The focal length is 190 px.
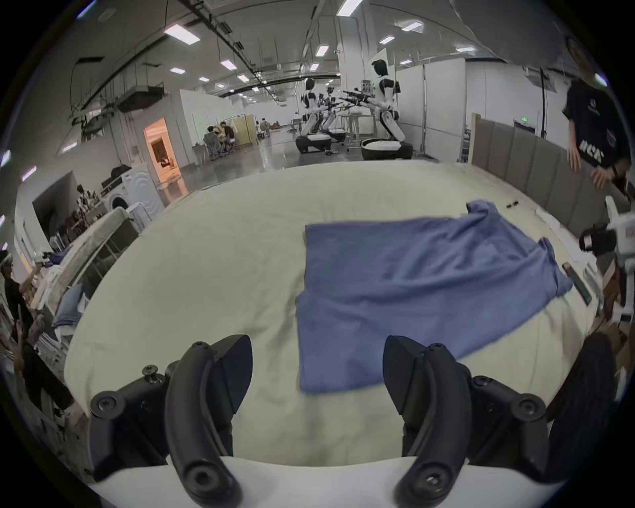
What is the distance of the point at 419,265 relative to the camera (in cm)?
31.1

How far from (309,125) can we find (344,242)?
3785mm

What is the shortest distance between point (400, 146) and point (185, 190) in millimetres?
4064

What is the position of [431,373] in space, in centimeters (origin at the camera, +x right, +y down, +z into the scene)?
(5.0, 5.2, 6.2)

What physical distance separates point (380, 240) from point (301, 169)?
705mm

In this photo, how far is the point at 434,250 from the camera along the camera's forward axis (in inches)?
13.11

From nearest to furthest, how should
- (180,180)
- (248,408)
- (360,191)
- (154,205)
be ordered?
(248,408), (360,191), (154,205), (180,180)

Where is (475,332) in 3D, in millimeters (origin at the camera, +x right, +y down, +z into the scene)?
(230, 114, 196)

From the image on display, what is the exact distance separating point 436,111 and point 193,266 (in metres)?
3.628

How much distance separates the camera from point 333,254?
14.28 inches

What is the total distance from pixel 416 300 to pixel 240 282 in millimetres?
306

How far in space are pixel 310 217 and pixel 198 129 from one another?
7.807 metres

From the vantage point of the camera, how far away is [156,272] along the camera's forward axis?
394 mm

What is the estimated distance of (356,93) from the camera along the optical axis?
65.33 inches

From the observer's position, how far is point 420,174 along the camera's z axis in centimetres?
73.5

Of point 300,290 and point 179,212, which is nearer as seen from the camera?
point 300,290

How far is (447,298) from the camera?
24.8cm

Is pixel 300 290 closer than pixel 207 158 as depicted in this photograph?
Yes

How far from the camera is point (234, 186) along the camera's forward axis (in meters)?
0.850

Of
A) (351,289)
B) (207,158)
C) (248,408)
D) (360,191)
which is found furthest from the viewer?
(207,158)

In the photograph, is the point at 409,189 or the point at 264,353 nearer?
the point at 264,353

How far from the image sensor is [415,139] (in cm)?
289.7

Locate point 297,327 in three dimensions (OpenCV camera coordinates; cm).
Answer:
(-2.8, 10.3, 25.4)
